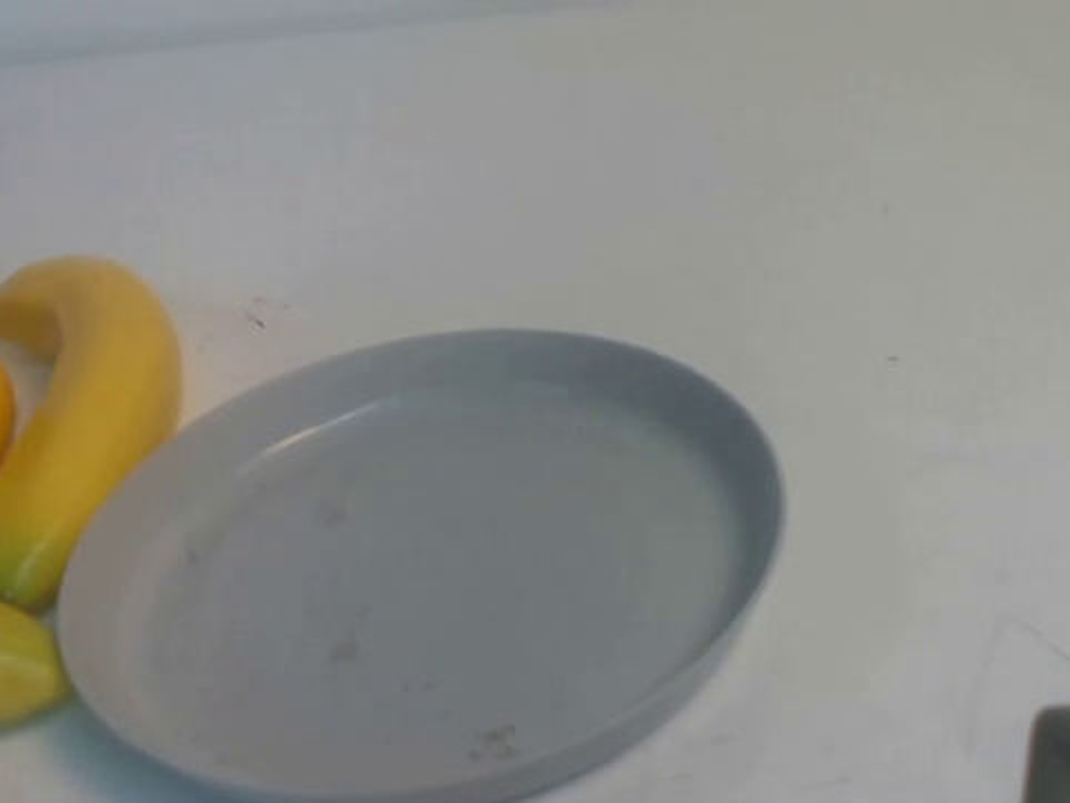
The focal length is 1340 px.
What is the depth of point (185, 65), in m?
0.72
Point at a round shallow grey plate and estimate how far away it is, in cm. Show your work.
Position in the image: (431, 571)
Opposite edges: (66, 666), (779, 488)
Size in pixels = √((779 - 66)² + (666 - 488)²) = 735 px
Real size ≈ 18.8 cm
Depth = focal length · real size / size in pixels = 1340 · 18.8 / 735 = 34.3 cm
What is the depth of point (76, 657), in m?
0.34
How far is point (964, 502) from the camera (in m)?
0.36
